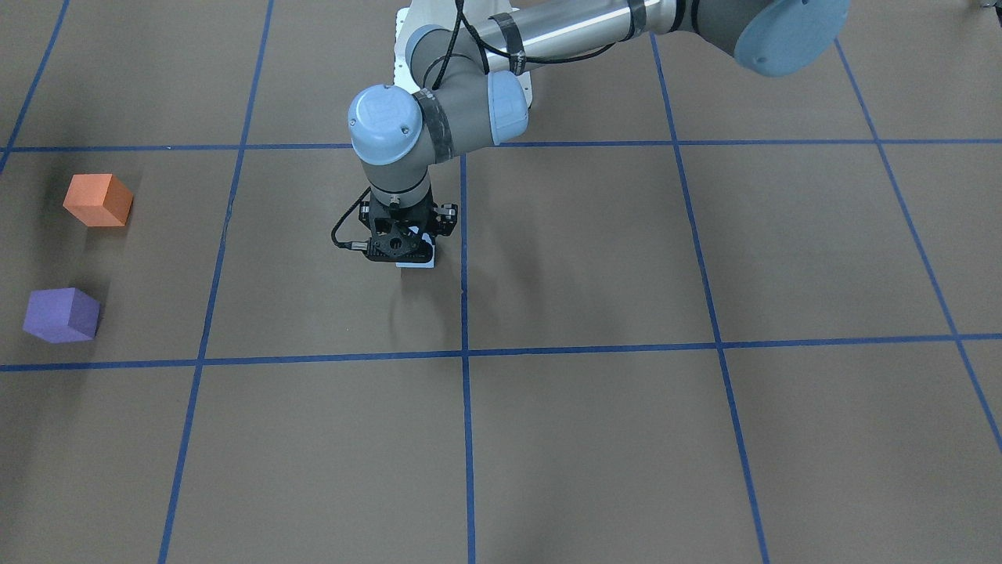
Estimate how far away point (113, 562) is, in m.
0.70
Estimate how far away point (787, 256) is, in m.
0.93
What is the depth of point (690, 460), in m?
0.78
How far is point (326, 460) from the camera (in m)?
0.76
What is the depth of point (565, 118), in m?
1.04
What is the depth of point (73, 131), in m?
0.97
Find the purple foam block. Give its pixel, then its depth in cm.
(60, 315), 76.5 cm
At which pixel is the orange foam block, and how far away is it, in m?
(95, 200), 0.843 m
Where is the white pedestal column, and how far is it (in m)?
(451, 14), 0.910 m
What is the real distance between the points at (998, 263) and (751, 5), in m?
0.72
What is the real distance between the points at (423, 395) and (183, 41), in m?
0.87
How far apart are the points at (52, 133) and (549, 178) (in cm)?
88.9
